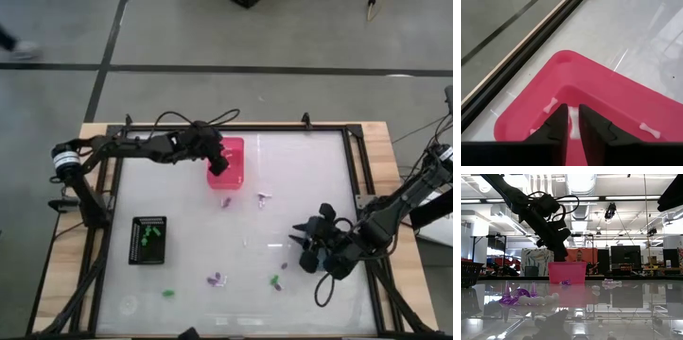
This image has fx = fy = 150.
**What's the planar correction from the current tool axis to the white bone at <574, 123>? Reply in plain English.**
Correction is 1.0 cm to the right and 6.2 cm down.

**What is the projected distance from the fingertips to the white bone at <574, 123> along the approach direction? Reply in plain English.**
7.4 cm or so.

